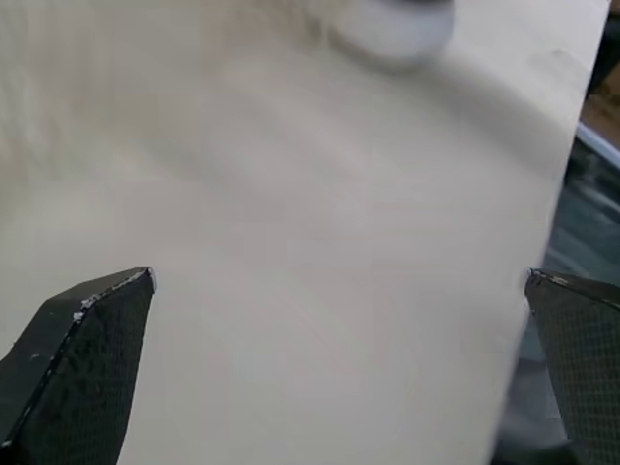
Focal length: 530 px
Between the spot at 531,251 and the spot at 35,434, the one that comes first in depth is the spot at 35,434.
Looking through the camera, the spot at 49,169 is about 21.3 cm away.
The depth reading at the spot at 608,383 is 7.5 cm.
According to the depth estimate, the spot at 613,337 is 7.5 cm from the camera.
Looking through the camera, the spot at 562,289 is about 9.1 cm away.
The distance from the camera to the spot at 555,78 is 46.8 cm.
